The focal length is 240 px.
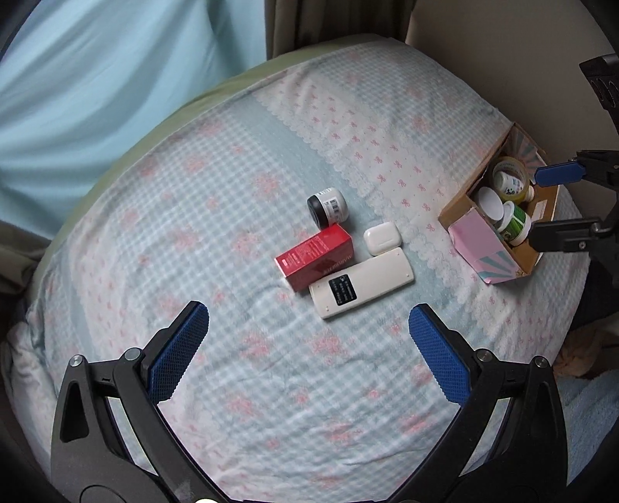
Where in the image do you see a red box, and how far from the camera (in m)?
(315, 256), 0.319 m

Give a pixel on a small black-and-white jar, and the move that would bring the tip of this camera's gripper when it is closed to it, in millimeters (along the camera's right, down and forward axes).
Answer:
[328,206], offset (29, -83, 206)

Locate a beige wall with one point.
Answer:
[503, 58]

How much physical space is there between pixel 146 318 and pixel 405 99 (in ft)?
2.35

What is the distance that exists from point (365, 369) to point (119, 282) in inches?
18.52

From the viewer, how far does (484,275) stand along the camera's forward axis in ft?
1.09

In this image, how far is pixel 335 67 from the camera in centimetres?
50.3

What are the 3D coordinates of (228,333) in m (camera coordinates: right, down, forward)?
(-0.122, 0.143, 0.329)

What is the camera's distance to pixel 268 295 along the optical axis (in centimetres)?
34.7

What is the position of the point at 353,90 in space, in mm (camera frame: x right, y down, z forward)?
(106, -352, 475)

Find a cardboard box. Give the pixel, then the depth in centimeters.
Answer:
(485, 247), 29.5 centimeters

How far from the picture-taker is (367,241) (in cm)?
36.0

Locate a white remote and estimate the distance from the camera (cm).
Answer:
(361, 281), 33.6 cm

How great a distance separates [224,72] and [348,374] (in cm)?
94.4

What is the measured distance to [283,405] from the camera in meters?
0.29

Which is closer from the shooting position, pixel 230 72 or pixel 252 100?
pixel 252 100

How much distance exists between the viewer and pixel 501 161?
0.34 meters

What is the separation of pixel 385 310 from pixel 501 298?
9.58 inches

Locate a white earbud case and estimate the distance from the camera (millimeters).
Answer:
[382,237], 356 millimeters

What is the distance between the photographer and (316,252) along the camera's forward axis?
324 mm

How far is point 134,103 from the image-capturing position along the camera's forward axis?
1.625 feet

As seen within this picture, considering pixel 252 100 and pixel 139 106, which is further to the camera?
pixel 139 106

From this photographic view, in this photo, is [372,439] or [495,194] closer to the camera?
[372,439]
